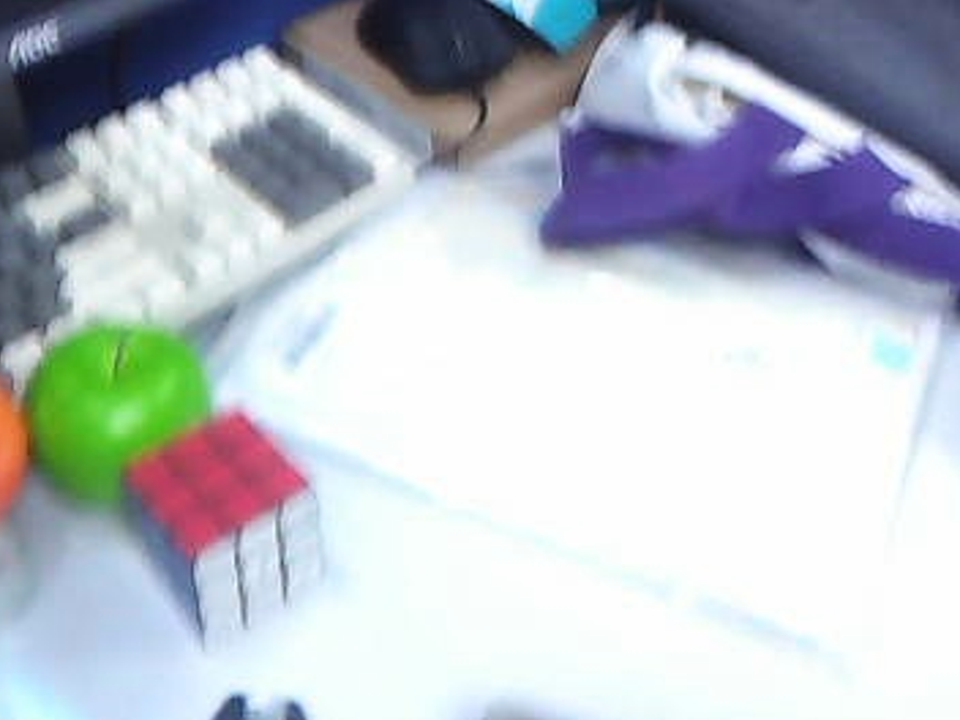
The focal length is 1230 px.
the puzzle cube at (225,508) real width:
6.8 cm
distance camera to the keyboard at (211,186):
65.7 cm
